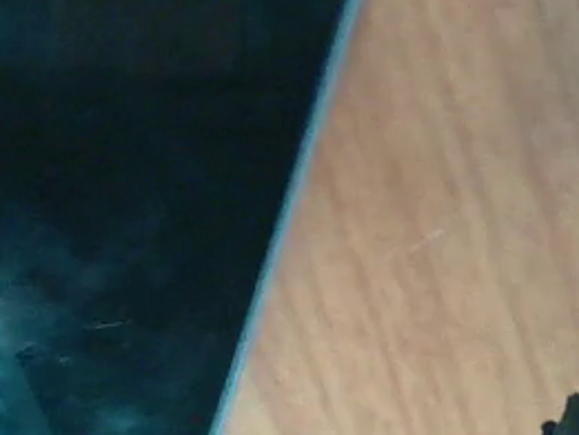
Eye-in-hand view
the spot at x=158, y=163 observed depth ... 5 in
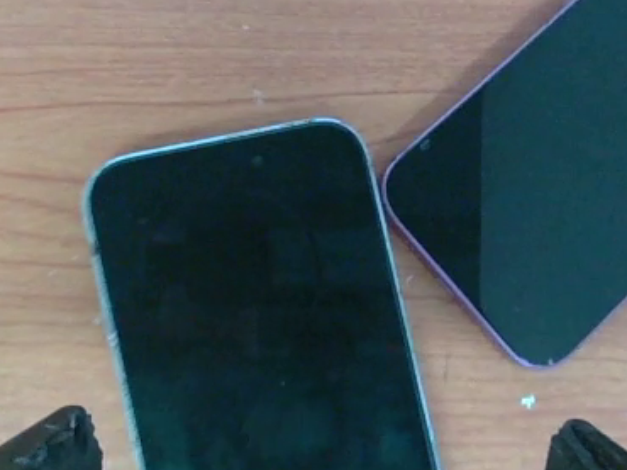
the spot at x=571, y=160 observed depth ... 7 in
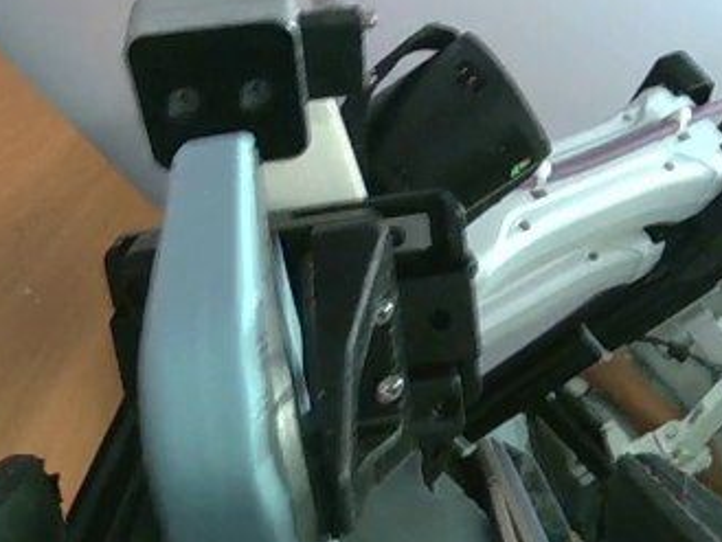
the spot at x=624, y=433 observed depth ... 59 in
